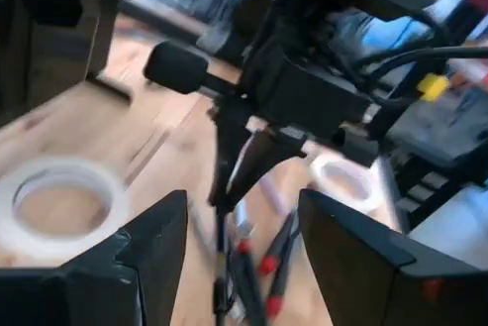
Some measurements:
To be level with the tape roll at (48, 172), the gripper must still advance 0.183 metres.
The sideways correction needed to align the end effector with the tape roll at (48, 172) is 0.171 metres to the left.
